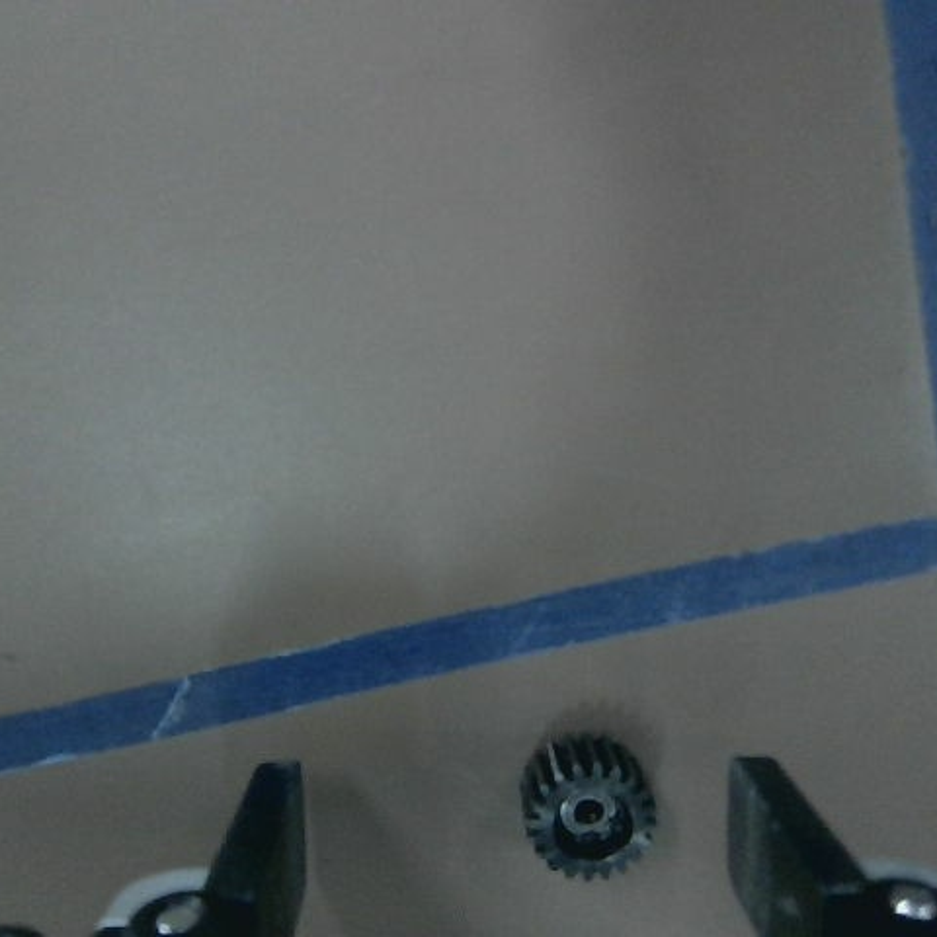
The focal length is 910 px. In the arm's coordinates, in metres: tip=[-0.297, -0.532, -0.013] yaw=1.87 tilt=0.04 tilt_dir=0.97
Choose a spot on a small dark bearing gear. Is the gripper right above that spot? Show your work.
Small dark bearing gear: at (588, 809)
Where the gripper would land: (512, 796)
Error right in the picture ≈ 0.013 m
Error up in the picture ≈ -0.001 m
Picture right, in the arm's axes = (cos(yaw), sin(yaw)) = (cos(1.87), sin(1.87)) = (-0.295, 0.956)
Picture up, in the arm's axes = (-sin(yaw), cos(yaw)) = (-0.956, -0.295)
Move = error right × picture right + error up × picture up = 0.013 × (-0.295, 0.956) + (-0.001) × (-0.956, -0.295) = (-0.003, 0.013) m
Target = tip + move = (-0.297, -0.532) + (-0.003, 0.013) = (-0.300, -0.519) m
Length of the move = √((-0.003)² + 0.013²) = 0.013 m
Lined up (within 0.02 m)? 0.013 < 0.02, so yes
